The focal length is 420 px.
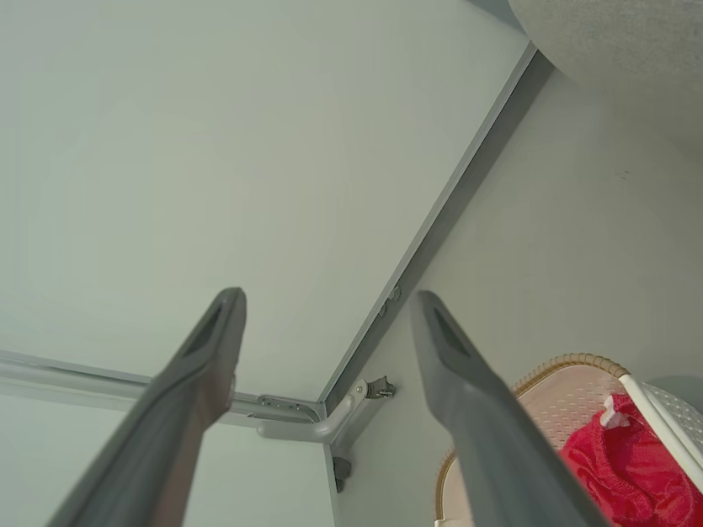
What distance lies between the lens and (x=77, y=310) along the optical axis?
800 mm

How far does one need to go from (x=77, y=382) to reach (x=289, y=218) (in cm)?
58.6

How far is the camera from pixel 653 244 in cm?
51.3

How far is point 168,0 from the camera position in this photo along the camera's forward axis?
0.560 m

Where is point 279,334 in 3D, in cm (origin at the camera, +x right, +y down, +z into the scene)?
(-16.5, 16.4, 93.8)

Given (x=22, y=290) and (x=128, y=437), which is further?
(x=22, y=290)

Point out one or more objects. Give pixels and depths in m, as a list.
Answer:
- basket (575, 364): 0.396 m

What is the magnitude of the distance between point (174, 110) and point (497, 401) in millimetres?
697

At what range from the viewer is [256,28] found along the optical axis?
60.2 centimetres

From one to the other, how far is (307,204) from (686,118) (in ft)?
1.909

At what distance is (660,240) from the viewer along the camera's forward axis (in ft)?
1.665

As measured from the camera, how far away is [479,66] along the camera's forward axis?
69.8 cm

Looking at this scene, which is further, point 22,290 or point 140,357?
point 140,357

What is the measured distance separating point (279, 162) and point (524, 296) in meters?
0.459

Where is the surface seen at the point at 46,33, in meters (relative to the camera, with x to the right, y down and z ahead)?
(-0.438, -0.334, 0.546)

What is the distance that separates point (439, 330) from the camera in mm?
96

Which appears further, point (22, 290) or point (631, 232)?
point (22, 290)

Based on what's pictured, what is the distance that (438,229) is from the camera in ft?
3.055
